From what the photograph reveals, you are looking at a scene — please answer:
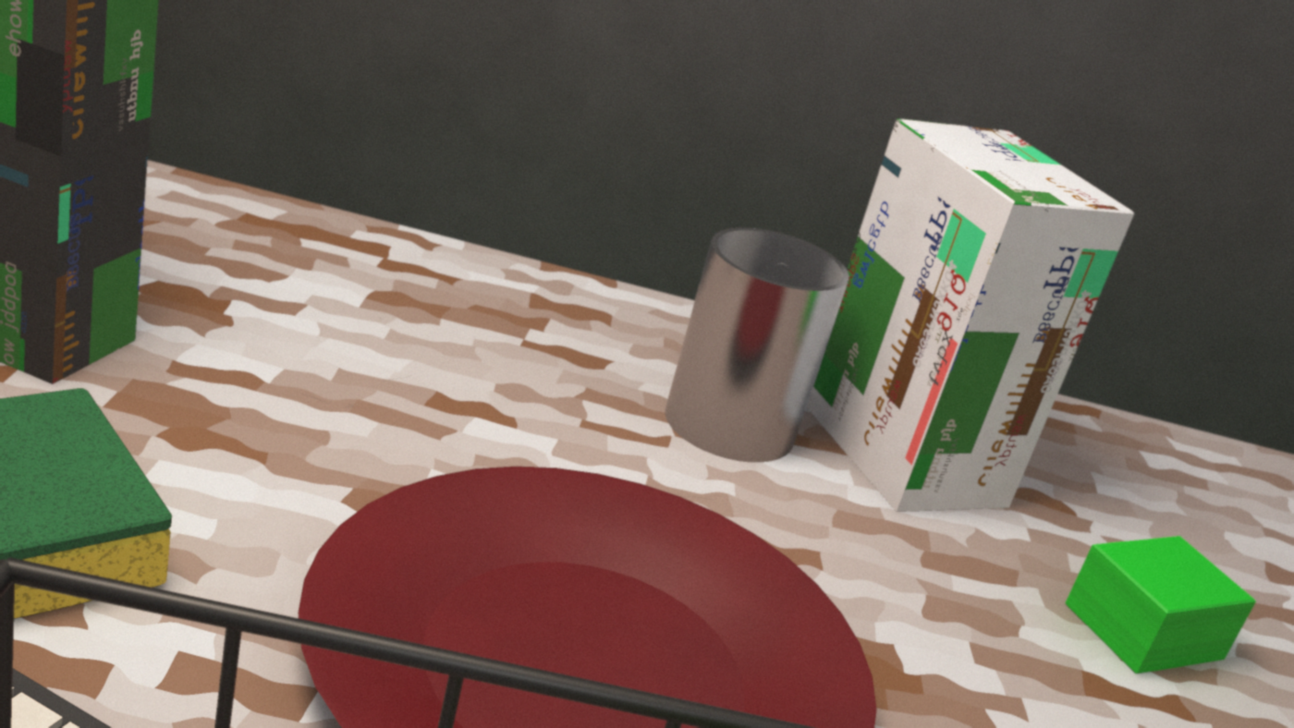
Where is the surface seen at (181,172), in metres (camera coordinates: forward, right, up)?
(0.796, -0.272, 0.112)

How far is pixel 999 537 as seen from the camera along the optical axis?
2.116 feet

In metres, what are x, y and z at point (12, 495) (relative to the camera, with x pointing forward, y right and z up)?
(0.457, -0.213, -0.044)

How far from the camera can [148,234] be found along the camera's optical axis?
0.717 metres

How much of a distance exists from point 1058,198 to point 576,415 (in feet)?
0.794

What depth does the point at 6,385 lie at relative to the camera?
1.857ft

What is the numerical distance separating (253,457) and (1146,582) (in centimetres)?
37.6

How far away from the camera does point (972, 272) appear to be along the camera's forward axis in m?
0.594

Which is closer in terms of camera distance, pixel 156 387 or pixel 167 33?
pixel 156 387

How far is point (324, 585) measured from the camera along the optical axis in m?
0.473

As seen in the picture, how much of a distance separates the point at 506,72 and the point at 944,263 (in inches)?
16.67

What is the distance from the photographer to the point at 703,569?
1.795ft

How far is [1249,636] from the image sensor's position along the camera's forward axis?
61.9 cm

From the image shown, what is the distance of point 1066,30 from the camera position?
0.883 meters

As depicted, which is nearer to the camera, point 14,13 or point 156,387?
point 14,13

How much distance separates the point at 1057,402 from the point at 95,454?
53.6 centimetres

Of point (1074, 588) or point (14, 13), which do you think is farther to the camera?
point (1074, 588)

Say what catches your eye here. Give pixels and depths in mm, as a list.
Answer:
- mug (754,344): 623 mm
- block (1159,603): 560 mm
